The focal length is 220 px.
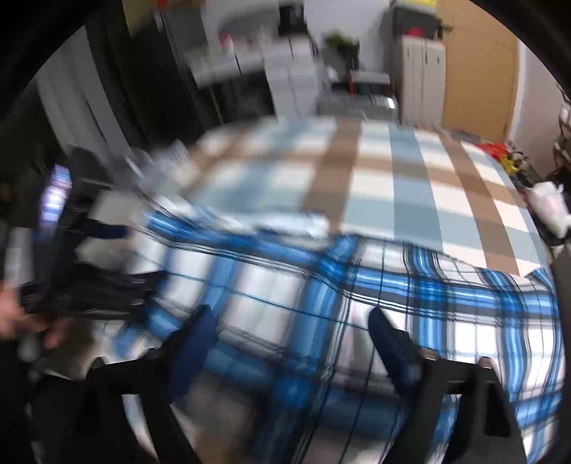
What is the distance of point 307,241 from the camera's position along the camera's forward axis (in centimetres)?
21.7

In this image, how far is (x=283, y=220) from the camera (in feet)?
0.857

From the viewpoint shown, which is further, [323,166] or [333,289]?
[323,166]

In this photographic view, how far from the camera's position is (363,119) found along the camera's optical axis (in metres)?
0.977

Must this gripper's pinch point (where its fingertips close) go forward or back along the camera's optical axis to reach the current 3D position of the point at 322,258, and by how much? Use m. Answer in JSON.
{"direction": "forward", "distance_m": 0.058}

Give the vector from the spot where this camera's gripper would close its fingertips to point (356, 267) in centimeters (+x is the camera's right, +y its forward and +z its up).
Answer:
(5.4, 5.3, 1.8)

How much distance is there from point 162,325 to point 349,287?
0.523 ft

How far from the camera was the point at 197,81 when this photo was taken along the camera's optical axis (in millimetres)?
1153

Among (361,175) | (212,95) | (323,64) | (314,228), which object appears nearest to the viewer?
(314,228)

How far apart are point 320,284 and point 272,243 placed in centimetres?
5.8

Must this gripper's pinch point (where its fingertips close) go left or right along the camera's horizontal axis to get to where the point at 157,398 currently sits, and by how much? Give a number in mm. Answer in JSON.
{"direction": "left", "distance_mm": 43}

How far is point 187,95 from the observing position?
1.248 m

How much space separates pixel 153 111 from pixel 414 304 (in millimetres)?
2224

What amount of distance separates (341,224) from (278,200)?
9.6 cm

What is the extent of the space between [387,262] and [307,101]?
1.387 m

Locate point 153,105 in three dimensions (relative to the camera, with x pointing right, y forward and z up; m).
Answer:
(-1.195, 1.343, 1.215)

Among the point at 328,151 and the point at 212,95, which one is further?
the point at 212,95

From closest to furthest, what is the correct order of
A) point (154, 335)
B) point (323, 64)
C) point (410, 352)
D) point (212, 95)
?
1. point (410, 352)
2. point (154, 335)
3. point (323, 64)
4. point (212, 95)

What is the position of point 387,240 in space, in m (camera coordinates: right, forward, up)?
(0.105, 0.227, 0.006)

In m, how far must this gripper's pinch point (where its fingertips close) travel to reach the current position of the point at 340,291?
0.055

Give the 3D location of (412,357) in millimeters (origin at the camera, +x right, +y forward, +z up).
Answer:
(46, 68, -43)

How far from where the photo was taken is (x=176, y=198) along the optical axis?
13.49 inches

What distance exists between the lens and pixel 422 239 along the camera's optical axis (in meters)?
0.225

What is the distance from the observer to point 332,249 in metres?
0.205

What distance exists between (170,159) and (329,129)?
2.499ft

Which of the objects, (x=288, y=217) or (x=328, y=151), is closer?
(x=288, y=217)

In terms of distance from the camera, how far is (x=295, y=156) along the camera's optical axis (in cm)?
37.1
